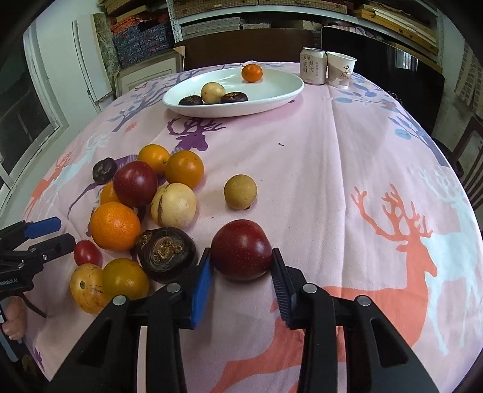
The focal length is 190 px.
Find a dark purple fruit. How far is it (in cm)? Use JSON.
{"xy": [165, 255], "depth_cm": 11.7}
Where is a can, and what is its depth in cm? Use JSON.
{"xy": [313, 69], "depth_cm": 31.4}
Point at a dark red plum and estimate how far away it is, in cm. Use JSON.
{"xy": [241, 254], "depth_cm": 10.3}
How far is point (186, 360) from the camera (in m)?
0.09
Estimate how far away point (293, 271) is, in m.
0.10
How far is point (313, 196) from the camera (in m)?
0.16
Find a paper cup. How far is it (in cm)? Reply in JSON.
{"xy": [341, 73], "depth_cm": 29.1}
